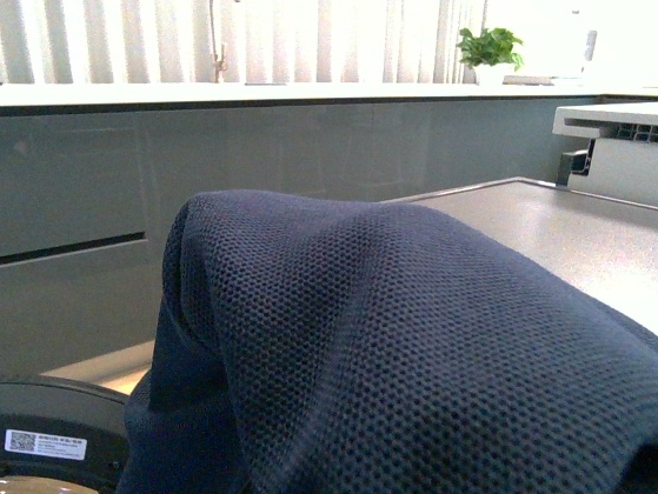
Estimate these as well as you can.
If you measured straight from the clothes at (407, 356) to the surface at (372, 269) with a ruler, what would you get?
Going straight from the clothes at (407, 356) to the surface at (372, 269) covers 1.4 centimetres.

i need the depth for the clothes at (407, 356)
The picture puts the clothes at (407, 356) at a depth of 6.1 centimetres.

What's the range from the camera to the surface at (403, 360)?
The camera is separated from the surface at (403, 360) by 6.1 centimetres.

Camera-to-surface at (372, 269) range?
In this image, the depth of the surface at (372, 269) is roughly 6.8 centimetres.

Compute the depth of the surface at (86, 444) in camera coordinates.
In this image, the depth of the surface at (86, 444) is roughly 43.7 centimetres.

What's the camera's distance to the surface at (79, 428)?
In camera coordinates, the surface at (79, 428) has a depth of 43.5 centimetres.

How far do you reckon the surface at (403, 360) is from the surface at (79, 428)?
From the surface at (403, 360) to the surface at (79, 428) it is 47.5 centimetres.

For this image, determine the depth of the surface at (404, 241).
Seen from the camera, the surface at (404, 241) lies at a depth of 7.3 centimetres.

